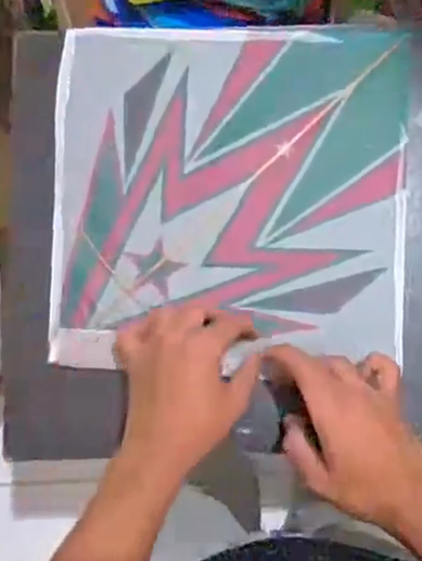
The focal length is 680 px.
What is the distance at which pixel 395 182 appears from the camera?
0.62 m

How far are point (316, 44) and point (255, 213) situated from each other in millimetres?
173

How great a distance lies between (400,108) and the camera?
0.62 meters

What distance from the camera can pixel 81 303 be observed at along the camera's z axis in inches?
24.40

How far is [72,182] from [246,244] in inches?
6.75

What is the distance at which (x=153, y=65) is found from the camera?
637mm

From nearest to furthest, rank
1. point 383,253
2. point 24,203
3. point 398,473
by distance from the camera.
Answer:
point 398,473
point 383,253
point 24,203

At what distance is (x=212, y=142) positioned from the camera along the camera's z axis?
0.63 m

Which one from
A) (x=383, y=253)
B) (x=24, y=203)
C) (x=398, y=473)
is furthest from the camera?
(x=24, y=203)

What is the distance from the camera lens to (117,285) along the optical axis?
0.62 metres

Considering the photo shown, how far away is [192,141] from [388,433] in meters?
0.31

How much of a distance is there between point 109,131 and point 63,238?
4.30 inches

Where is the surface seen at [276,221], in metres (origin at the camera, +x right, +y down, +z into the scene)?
(0.061, -0.055, 0.629)

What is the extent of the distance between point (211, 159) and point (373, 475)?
30.8 centimetres

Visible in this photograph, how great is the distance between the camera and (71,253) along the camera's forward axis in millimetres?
626

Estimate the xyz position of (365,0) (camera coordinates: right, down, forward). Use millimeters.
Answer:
(284, -516, 1203)

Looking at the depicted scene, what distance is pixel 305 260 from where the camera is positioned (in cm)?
62.2

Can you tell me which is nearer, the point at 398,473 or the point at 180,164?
the point at 398,473

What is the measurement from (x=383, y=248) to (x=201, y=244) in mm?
167

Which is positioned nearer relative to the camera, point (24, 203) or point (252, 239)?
point (252, 239)

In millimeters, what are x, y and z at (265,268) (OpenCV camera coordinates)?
(50, -12, 620)

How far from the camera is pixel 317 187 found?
24.77 inches
